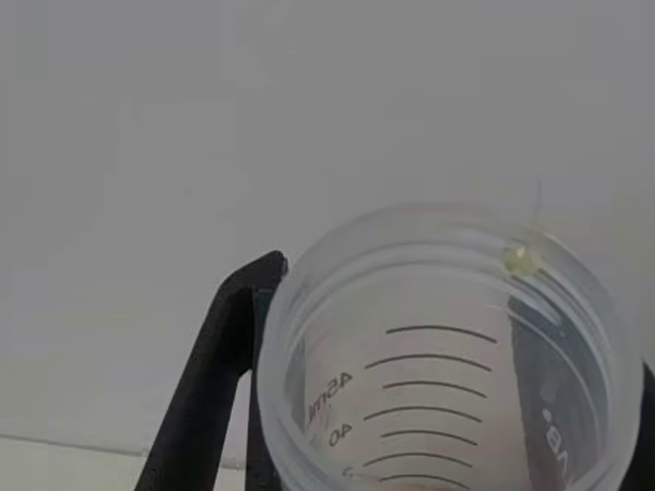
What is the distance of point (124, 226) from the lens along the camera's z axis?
0.283m

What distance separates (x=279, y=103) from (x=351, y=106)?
19 millimetres

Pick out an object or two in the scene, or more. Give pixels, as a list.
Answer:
- clear graduated test tube (450, 385)

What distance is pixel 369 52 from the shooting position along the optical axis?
241 mm

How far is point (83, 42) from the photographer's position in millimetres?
247

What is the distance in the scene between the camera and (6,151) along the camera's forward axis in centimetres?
27.0

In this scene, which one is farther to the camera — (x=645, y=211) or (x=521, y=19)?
(x=645, y=211)

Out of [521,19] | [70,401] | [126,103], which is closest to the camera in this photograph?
[521,19]

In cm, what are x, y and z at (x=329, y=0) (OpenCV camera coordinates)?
(0.0, -5.8, 23.4)

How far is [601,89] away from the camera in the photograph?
0.240 meters

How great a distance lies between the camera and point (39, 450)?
13.80 inches

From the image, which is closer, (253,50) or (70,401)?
(253,50)

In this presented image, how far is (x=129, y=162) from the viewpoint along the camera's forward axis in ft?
0.883

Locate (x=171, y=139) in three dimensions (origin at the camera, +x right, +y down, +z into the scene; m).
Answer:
(-0.043, -0.029, 0.263)

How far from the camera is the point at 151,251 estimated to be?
28.7 centimetres

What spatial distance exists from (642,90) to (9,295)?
0.199 metres

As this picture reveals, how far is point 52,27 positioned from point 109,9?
0.054ft

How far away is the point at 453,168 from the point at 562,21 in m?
0.048
